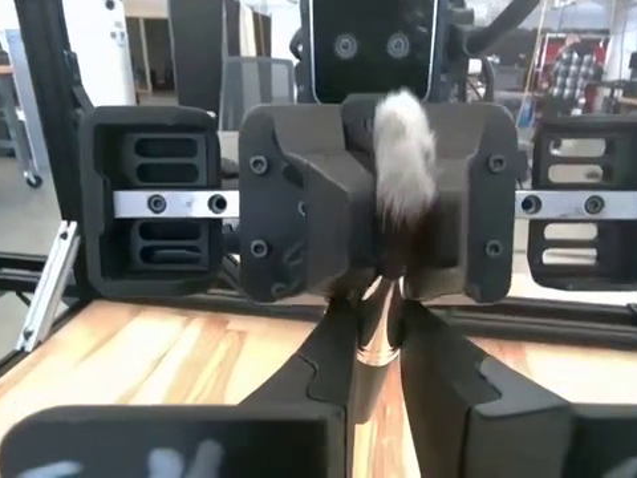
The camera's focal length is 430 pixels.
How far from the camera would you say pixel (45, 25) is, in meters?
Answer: 0.45 m
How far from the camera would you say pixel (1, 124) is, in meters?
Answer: 3.69 m
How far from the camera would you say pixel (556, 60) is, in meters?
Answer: 4.04 m
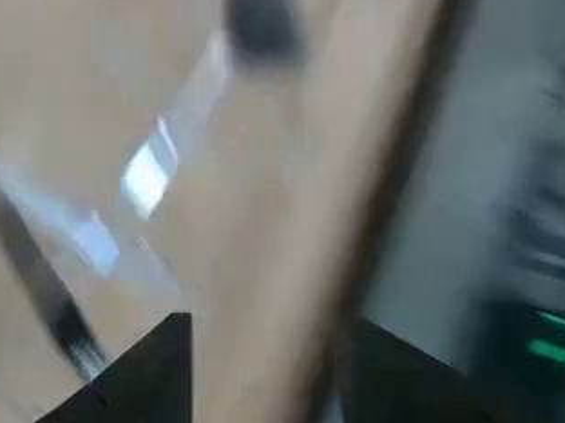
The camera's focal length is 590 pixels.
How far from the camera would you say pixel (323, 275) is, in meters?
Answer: 0.37 m
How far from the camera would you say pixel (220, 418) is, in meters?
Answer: 0.32 m
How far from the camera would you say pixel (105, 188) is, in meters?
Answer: 0.25 m
